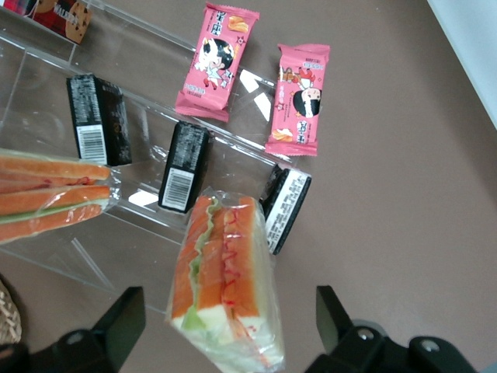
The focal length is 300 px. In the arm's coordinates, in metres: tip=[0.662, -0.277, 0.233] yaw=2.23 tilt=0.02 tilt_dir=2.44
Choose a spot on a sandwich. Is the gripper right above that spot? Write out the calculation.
Sandwich: pixel (220, 271)
Where the gripper would land: (233, 289)
Offset right in the image ≈ -0.007 m
Offset up in the image ≈ 0.006 m
Image right, in the arm's axes = (cos(yaw), sin(yaw)) = (cos(2.23), sin(2.23)) = (-0.612, 0.790)
Image up, in the arm's axes = (-sin(yaw), cos(yaw)) = (-0.790, -0.612)
Move = offset right × image right + offset up × image up = -0.007 × (-0.612, 0.790) + 0.006 × (-0.790, -0.612) = (0.000, -0.009) m
Goal = tip + move = (0.662, -0.277) + (0.000, -0.009) = (0.662, -0.286) m
Length of the move = √(0.000² + (-0.009)²) = 0.009 m
Lined up (within 0.02 m)? 0.009 < 0.02, so yes
